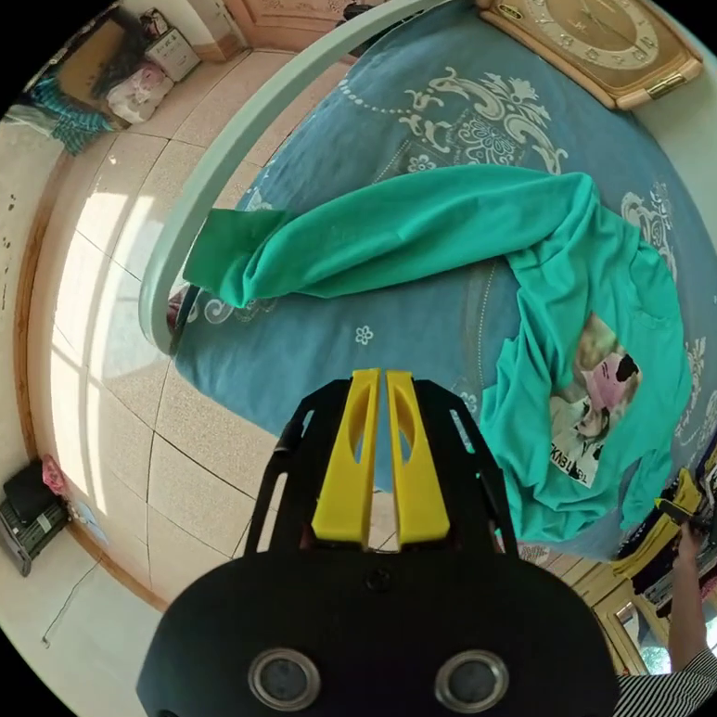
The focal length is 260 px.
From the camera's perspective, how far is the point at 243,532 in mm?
1203

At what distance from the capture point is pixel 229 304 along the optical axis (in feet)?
1.198

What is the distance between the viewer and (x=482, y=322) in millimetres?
363

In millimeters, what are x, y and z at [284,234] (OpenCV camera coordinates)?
(-94, -155, 301)

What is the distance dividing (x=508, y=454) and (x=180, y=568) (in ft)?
8.516

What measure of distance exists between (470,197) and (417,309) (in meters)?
0.180

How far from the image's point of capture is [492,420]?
0.336 metres

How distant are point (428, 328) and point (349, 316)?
115mm

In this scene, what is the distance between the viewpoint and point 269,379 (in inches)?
15.08

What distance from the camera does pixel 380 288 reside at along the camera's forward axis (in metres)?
0.361

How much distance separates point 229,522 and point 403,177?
1.732 m

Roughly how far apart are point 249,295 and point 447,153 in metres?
0.366

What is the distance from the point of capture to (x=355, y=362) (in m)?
0.373

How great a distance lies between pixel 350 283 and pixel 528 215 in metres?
0.290

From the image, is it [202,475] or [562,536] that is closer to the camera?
[562,536]

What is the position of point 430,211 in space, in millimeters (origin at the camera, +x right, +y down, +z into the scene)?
(90, -192, 302)

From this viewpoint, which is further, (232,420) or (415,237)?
(232,420)

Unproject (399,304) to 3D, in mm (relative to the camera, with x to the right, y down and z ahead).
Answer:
(57, -77, 363)

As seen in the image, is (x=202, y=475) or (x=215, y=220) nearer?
(x=215, y=220)

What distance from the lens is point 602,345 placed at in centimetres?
35.7

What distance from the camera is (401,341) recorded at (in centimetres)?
36.9
